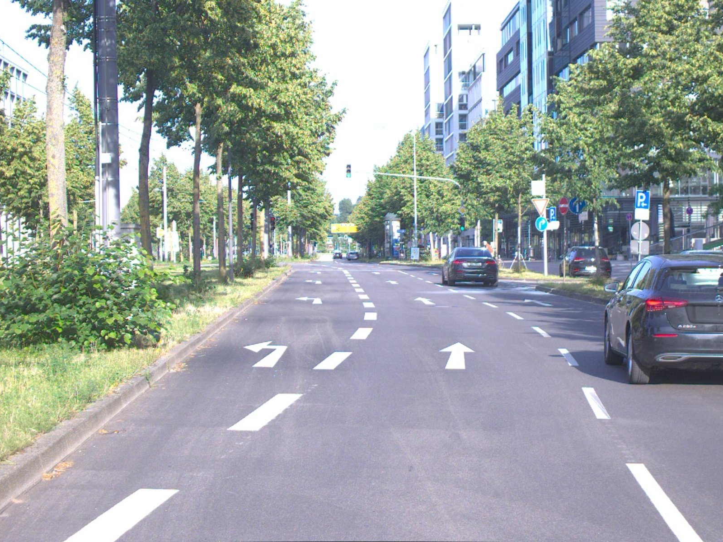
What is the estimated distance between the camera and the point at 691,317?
52.8 feet

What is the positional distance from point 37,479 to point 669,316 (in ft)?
27.6

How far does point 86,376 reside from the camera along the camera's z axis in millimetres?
14678

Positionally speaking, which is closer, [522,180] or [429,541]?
[429,541]

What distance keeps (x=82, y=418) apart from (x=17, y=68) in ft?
155

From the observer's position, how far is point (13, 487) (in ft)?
29.2

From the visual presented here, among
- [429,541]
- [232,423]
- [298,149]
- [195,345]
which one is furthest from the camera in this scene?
[298,149]

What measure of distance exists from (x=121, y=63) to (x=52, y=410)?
41.7ft

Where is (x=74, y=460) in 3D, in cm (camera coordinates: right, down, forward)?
(-200, 131, 1076)

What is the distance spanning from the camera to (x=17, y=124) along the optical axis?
5913 centimetres

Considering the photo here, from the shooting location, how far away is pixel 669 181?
40.8 m

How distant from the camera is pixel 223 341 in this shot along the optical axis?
2386 centimetres

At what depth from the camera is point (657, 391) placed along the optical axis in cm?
1655

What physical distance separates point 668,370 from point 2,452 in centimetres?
841

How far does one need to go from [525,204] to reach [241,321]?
5056cm

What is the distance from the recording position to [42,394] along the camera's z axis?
1381 centimetres

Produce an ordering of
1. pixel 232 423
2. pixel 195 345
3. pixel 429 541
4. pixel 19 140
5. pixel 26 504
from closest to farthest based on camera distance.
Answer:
1. pixel 429 541
2. pixel 26 504
3. pixel 232 423
4. pixel 195 345
5. pixel 19 140

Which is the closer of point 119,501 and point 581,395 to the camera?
point 119,501

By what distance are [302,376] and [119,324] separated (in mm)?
2470

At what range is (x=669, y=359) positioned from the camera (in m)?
16.0

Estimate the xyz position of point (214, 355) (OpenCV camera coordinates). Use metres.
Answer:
(-1.99, 1.14, 21.01)

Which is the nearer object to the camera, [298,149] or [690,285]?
[690,285]

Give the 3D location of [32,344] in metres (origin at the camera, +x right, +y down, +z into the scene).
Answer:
(-4.05, 0.90, 19.05)
